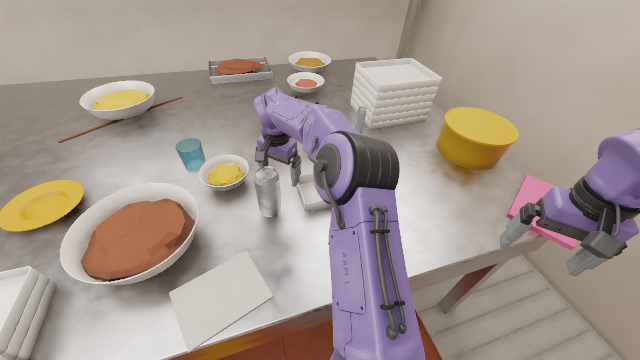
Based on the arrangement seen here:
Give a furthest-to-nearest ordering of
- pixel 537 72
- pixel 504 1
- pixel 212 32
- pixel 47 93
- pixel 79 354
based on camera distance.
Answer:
pixel 212 32 > pixel 504 1 > pixel 537 72 > pixel 47 93 > pixel 79 354

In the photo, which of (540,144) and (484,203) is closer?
(484,203)

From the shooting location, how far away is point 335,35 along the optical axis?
2174 mm

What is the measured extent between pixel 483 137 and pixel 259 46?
1778mm

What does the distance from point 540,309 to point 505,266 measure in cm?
27.3

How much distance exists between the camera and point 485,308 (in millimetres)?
1501

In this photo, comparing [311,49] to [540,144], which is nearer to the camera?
[540,144]

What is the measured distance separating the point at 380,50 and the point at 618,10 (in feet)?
5.01

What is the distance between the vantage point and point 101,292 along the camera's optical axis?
2.043 ft

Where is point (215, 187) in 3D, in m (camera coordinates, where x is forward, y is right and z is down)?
(0.821, -0.329, 0.024)

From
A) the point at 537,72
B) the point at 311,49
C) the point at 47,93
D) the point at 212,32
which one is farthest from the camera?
the point at 311,49

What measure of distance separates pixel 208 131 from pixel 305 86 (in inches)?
22.08

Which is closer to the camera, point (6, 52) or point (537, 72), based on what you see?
point (537, 72)

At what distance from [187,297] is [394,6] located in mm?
2490

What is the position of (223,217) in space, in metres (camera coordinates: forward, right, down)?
(0.795, -0.294, 0.114)

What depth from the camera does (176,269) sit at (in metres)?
0.67

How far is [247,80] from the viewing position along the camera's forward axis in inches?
57.82

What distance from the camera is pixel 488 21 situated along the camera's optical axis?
5.545ft

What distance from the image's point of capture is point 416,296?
1.53m

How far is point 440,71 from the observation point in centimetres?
215.2

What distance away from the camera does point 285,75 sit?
155.2 centimetres

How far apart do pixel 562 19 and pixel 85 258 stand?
2.17 meters

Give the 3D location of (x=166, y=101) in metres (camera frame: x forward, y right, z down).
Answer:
(1.257, -0.739, -0.378)
